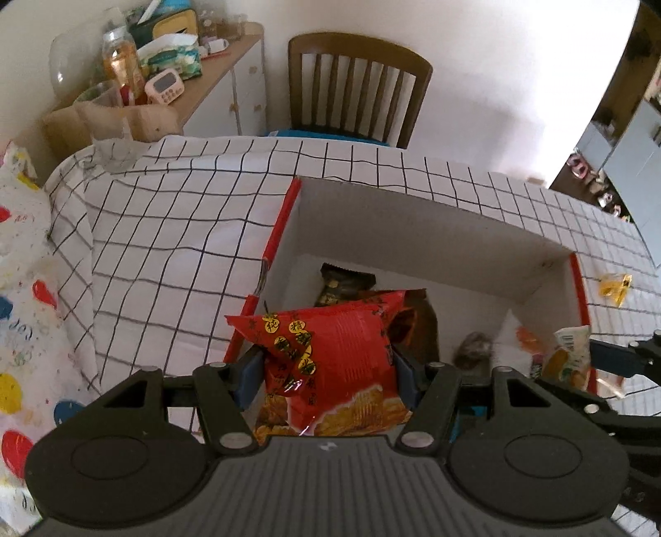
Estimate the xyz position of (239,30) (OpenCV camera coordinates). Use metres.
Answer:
(-0.253, -0.710, 0.663)

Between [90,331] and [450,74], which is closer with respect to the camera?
[90,331]

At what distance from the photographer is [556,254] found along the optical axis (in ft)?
0.771

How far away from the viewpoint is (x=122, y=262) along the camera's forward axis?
1.001 ft

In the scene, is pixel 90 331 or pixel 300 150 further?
pixel 300 150

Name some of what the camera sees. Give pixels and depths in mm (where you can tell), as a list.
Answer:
- wooden chair (355, 87): 857 mm
- red chip bag (331, 364): 117 mm
- spotted cloth (21, 314)
- open red-and-white box (413, 231): 267 mm
- checked tablecloth (174, 248): 319 mm

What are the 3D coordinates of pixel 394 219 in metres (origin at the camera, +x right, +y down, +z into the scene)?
(0.058, -0.049, 0.261)

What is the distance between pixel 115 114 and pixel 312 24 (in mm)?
690

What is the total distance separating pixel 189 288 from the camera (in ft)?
0.966

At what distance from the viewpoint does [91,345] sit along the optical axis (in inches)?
9.74

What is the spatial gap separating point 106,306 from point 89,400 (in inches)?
4.43

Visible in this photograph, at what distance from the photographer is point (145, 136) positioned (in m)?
0.409

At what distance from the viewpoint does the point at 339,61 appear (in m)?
0.793

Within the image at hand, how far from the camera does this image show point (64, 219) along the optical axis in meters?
0.300

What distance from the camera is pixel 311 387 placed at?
4.53 inches

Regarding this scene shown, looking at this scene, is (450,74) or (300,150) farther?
(450,74)

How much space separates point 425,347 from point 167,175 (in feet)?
1.274

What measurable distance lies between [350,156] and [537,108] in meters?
0.948
